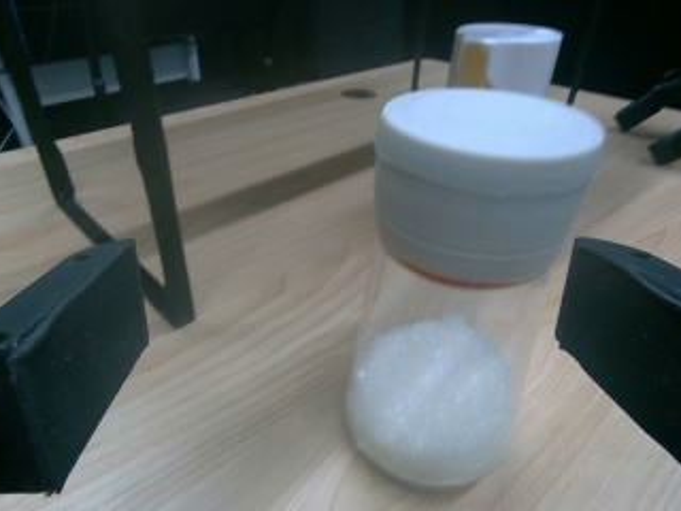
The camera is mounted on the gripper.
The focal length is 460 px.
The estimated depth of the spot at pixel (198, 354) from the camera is 25cm.
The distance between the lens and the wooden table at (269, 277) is 31cm.
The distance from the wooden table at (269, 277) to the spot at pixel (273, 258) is 2cm.
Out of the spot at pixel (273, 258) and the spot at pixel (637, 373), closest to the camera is the spot at pixel (637, 373).
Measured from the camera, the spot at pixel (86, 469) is 19cm away.
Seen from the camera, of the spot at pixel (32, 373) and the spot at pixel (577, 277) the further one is the spot at pixel (577, 277).
